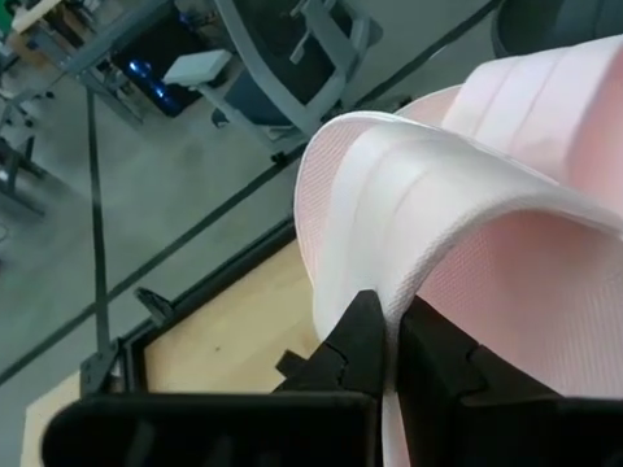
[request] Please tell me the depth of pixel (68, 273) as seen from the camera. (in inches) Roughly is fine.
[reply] About 91 inches.
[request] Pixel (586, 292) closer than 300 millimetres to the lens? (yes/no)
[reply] Yes.
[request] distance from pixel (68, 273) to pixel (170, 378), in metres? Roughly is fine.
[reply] About 2.17 metres.
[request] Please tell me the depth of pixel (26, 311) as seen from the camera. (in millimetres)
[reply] About 2269 millimetres.
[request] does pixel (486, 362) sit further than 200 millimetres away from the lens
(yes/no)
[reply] No.
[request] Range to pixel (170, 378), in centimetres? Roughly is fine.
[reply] About 46 centimetres.
